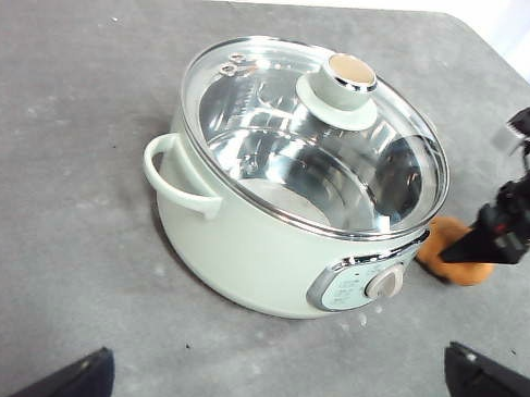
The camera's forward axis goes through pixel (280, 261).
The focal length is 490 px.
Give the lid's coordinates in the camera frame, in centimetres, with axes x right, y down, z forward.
[3.4, -10.0, 52.5]

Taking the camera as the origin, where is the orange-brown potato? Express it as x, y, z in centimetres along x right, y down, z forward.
[17.8, -3.3, 52.7]

